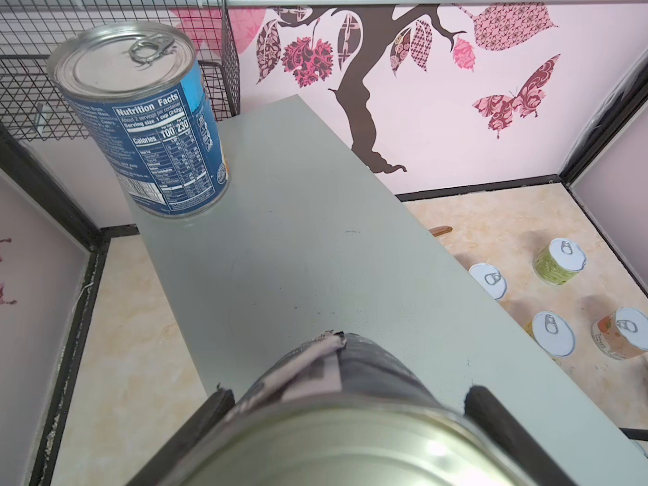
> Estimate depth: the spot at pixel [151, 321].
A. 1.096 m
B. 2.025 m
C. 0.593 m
C.
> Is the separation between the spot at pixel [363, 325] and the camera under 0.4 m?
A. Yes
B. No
A.
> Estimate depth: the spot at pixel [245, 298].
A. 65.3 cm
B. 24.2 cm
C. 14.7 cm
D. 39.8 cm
B.
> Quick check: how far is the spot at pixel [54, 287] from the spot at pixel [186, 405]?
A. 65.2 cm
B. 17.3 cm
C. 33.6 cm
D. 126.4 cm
C.
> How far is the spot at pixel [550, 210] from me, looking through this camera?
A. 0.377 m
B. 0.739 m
B.
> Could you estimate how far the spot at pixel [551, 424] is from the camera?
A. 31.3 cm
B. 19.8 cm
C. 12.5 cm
B.
